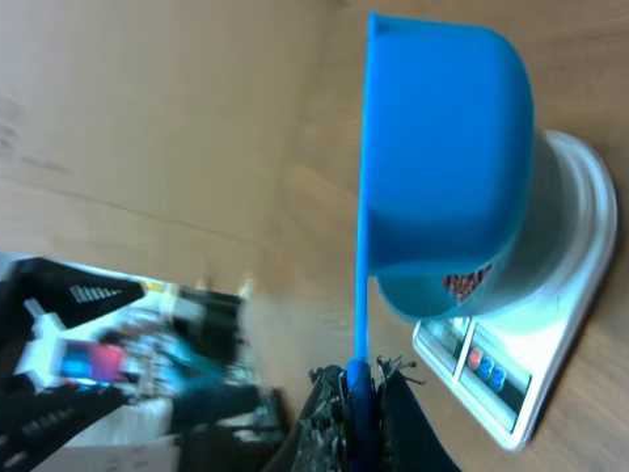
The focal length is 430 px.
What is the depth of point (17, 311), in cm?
29.9
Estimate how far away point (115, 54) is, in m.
0.868
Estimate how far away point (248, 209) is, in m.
1.075
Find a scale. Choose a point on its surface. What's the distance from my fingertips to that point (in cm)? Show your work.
Where the fingertips would meet: pixel (374, 390), depth ≈ 9.5 cm
Scale: pixel (493, 352), depth ≈ 32.8 cm
Ahead = object depth - fingertip depth = 32.8 - 9.5 = 23.3 cm
Right of the fingertips ≈ 9.2 cm
Down from the fingertips ≈ 5.6 cm
Distance = sqrt(ahead^2 + right^2 + down^2) = sqrt(23.3^2 + 9.2^2 + 5.6^2) = 25.7 cm
